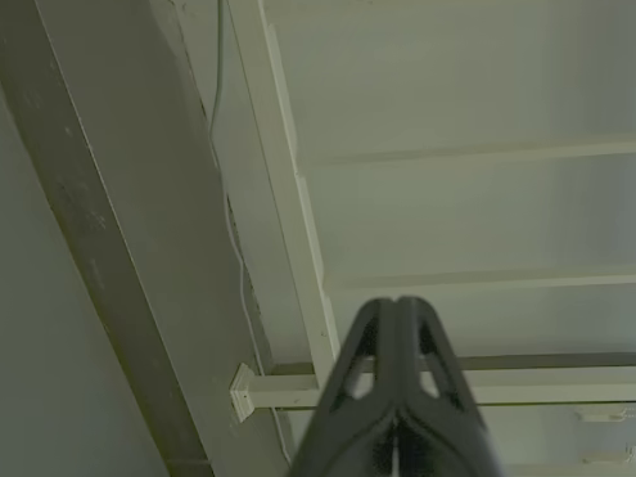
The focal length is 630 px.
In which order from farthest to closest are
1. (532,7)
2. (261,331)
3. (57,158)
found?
(261,331) → (532,7) → (57,158)

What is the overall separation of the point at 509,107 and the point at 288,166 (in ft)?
1.289

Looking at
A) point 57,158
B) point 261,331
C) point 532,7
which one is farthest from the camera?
point 261,331

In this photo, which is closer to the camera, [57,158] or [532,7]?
[57,158]

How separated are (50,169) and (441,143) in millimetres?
592

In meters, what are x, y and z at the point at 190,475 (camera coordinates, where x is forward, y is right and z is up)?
(0.951, -0.194, -0.362)

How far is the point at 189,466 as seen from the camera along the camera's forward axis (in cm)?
94.3

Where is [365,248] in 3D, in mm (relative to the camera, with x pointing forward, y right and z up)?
(1149, 88, -19)

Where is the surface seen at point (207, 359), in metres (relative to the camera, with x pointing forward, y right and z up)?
(0.961, -0.167, -0.184)

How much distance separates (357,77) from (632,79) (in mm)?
420

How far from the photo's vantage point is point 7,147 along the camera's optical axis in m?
0.705

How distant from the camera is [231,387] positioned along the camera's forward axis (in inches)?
40.77

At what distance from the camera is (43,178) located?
0.744 m

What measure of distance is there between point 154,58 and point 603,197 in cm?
72.6

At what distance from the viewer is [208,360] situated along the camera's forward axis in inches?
37.79

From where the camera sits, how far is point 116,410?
846 millimetres

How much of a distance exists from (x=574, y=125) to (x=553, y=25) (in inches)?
6.31

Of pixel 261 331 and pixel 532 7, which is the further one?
pixel 261 331

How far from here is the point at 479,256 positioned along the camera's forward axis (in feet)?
3.663

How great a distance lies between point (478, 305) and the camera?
1047 millimetres

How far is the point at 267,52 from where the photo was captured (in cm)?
76.3

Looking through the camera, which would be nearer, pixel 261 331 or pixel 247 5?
pixel 247 5

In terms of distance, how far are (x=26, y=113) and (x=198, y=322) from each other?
37.1 centimetres
